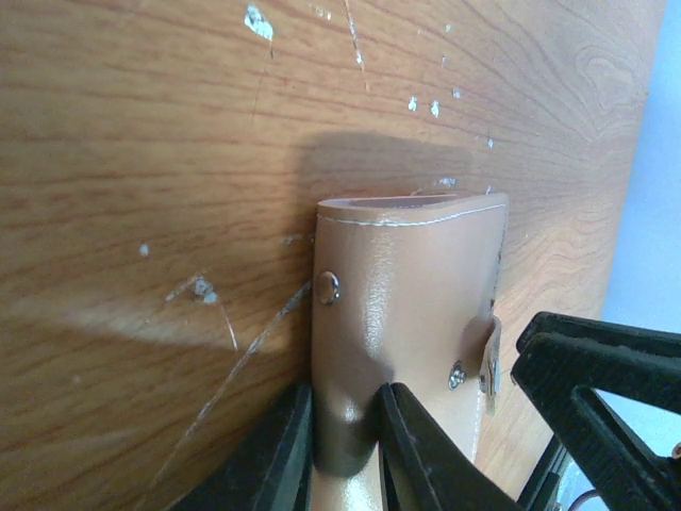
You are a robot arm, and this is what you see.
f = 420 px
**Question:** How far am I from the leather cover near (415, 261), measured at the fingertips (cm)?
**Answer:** about 3.8 cm

